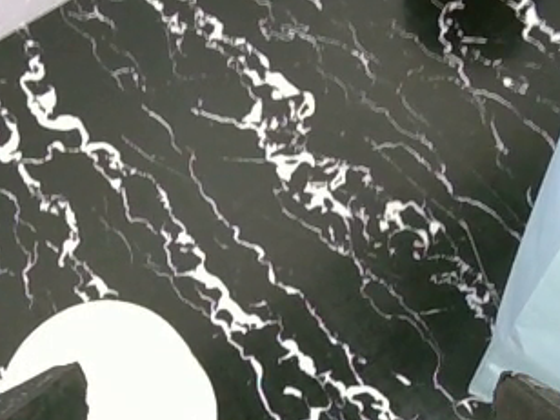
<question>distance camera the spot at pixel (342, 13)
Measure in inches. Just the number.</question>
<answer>22.6</answer>
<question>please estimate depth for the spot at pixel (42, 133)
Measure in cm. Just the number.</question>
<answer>54.8</answer>
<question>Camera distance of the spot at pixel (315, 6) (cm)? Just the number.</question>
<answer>58.0</answer>
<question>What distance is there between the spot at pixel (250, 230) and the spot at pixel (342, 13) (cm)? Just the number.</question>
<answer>19.8</answer>
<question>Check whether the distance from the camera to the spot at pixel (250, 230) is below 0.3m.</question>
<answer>Nope.</answer>
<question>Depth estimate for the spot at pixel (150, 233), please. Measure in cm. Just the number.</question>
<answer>49.9</answer>
